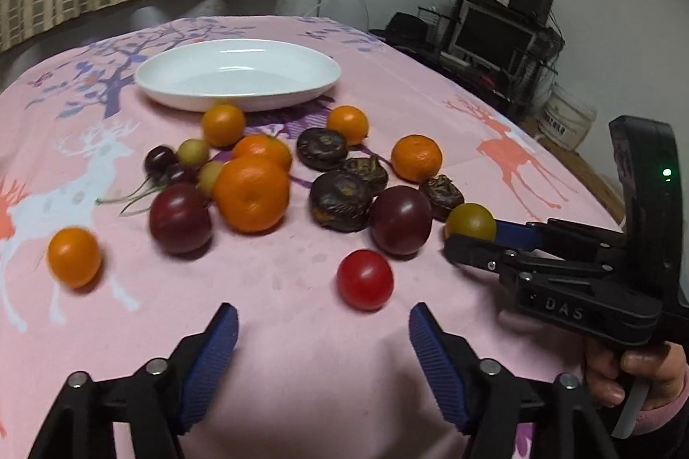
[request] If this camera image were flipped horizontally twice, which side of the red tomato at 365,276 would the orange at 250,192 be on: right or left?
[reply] left
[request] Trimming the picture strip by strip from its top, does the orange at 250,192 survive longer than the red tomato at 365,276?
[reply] no
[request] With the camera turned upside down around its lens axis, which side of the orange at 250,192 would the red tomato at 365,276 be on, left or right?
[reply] left
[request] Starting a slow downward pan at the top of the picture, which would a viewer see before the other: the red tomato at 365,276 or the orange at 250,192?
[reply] the orange
